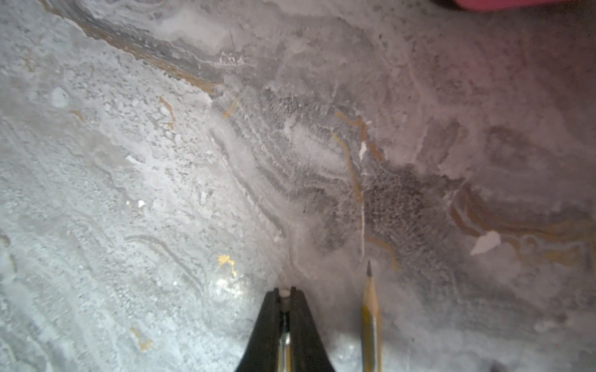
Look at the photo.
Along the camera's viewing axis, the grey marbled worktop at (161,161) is 10.4 cm out.
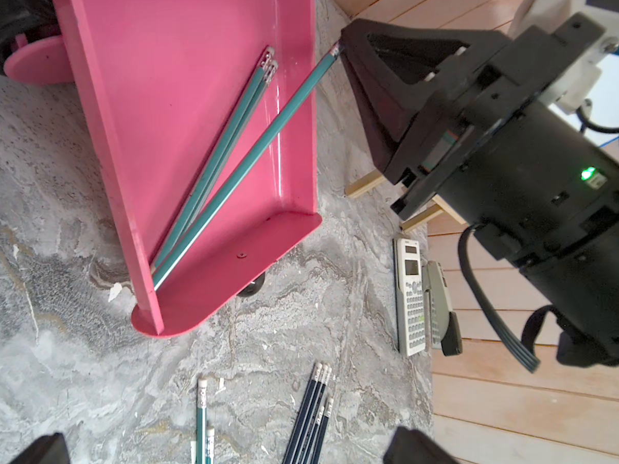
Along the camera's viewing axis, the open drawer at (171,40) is 17.9 cm out.
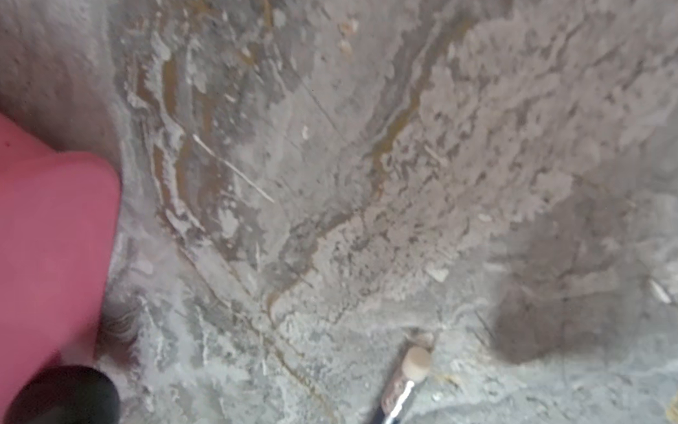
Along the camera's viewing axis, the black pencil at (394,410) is 12.6 cm out.
